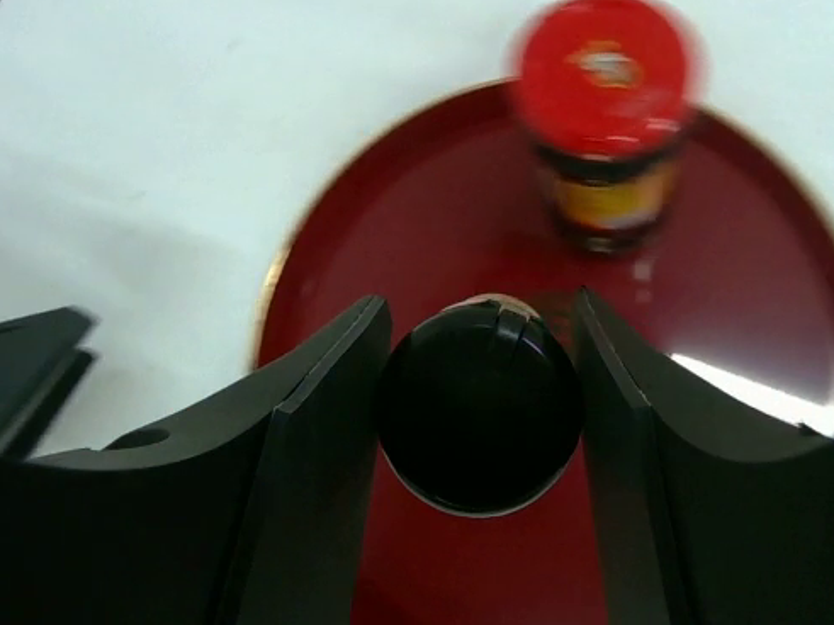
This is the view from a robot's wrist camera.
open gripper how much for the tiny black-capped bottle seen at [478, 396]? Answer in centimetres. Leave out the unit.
3.9
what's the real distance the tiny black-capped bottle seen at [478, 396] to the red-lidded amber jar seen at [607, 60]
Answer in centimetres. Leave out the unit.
14.9
